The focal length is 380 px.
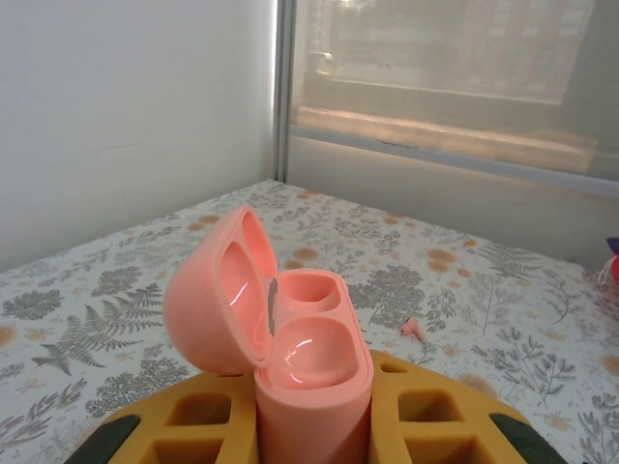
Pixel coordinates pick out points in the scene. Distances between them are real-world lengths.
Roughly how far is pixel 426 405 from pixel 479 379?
0.358m

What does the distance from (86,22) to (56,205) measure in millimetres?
263

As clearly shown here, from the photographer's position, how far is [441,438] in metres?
0.060

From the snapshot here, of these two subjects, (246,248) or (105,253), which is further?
(105,253)

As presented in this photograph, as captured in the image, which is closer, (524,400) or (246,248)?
(246,248)

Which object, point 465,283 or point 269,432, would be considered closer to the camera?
point 269,432

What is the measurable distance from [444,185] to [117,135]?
24.64 inches

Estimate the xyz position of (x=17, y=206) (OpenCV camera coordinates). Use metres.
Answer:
(-0.397, -0.036, 0.520)

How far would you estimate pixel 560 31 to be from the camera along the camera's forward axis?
0.622 m

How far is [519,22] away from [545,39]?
50 mm

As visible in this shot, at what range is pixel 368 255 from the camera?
59.9cm

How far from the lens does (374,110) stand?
82.2 cm

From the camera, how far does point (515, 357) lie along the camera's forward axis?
16.08 inches

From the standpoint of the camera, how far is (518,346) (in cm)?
42.4

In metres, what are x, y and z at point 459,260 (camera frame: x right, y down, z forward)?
(0.245, 0.045, 0.602)

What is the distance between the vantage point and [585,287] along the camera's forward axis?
55.2 centimetres

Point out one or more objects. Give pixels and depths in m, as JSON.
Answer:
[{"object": "open salmon-pink charging case", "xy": [302, 353], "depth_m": 0.079}]

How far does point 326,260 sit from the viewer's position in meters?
0.574
